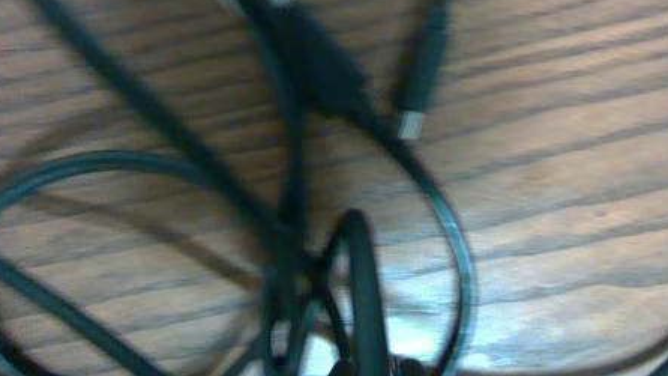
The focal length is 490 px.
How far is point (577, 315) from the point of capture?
0.139 meters

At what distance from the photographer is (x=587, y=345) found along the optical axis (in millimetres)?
140

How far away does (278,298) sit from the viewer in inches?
5.23

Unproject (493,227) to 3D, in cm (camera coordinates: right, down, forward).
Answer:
(4.5, 1.1, 13.4)

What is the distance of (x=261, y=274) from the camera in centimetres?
13.3

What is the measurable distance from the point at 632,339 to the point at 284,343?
0.107 metres

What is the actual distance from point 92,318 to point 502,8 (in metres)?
0.136

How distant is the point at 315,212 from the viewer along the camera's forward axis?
132 mm

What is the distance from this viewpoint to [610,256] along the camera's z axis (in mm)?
137

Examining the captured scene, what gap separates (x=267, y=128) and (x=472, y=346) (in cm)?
8.5

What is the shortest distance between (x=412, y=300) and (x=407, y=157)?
40mm

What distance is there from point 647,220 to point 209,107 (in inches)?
5.04

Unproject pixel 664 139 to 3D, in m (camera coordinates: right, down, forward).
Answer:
(0.096, -0.014, 0.133)

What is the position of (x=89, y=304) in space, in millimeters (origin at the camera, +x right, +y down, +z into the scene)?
(-64, 31, 132)

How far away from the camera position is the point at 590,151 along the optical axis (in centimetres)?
13.3

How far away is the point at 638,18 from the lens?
5.08 inches

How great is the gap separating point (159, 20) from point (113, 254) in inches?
2.37

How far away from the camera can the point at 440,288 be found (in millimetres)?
136
